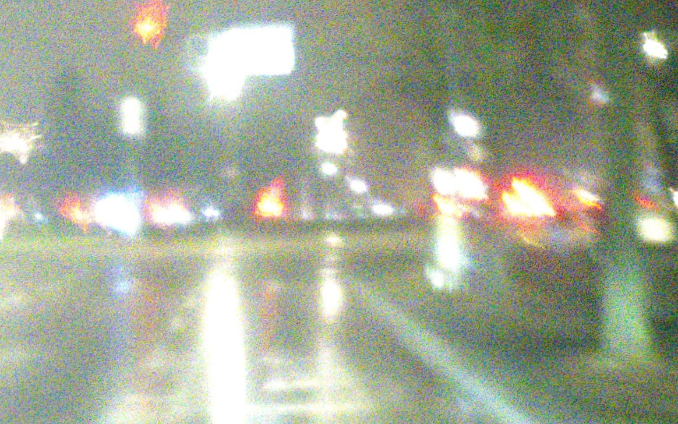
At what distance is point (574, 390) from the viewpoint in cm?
1633

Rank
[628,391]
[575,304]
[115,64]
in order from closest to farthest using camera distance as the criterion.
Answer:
[628,391]
[575,304]
[115,64]

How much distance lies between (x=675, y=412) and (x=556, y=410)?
0.93 metres

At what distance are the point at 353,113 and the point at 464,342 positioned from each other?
1232 inches

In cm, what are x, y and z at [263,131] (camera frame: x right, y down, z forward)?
(-204, -215, 5402)

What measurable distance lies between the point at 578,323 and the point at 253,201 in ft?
94.0

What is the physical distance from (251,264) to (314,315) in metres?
2.19

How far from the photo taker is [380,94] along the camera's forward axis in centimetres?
5386

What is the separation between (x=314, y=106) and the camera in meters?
54.0

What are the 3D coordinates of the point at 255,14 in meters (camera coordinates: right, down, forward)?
(-2.24, -5.29, 53.76)

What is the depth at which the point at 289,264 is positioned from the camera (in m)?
54.1

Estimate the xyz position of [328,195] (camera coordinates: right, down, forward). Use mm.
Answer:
(-282, -427, 53928)

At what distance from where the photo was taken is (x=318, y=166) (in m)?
53.9

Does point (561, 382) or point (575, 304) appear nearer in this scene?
point (561, 382)

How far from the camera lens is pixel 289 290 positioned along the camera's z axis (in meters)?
54.0

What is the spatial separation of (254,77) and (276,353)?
7491mm

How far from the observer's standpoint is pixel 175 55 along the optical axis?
53.6 meters

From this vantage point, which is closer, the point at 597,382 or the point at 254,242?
the point at 597,382

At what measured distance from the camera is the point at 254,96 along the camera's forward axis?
5397 centimetres

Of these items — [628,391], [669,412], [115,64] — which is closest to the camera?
[669,412]

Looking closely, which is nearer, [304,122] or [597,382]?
[597,382]

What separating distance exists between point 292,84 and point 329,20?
77.3 inches

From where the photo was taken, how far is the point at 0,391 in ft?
58.4
